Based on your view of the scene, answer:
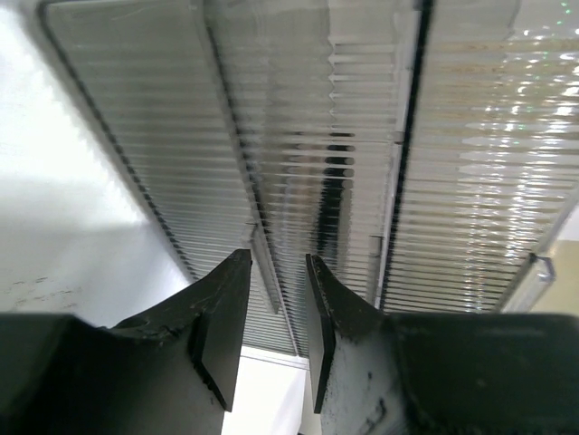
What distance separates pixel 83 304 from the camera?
0.431ft

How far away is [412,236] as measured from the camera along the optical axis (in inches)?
5.03

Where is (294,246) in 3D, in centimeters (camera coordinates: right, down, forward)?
(0.2, 1.1, 15.0)

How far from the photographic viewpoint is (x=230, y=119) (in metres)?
0.11

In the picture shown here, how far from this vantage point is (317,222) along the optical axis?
0.14 metres

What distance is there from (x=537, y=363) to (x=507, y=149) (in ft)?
0.26

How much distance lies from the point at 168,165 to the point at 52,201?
1.54 inches

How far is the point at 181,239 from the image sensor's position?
0.17 metres

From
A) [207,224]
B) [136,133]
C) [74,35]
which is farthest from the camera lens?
[207,224]

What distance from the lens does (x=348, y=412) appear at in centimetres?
5.3

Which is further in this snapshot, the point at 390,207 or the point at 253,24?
the point at 390,207

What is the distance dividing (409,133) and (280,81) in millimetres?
38

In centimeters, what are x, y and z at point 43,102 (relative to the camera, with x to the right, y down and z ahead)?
(-7.6, -3.6, 10.9)

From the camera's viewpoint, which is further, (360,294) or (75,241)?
(360,294)

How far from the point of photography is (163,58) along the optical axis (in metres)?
0.10

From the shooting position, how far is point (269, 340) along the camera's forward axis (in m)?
0.23

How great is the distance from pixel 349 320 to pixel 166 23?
87mm

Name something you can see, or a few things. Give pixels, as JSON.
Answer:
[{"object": "clear drawer handle", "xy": [263, 263]}]
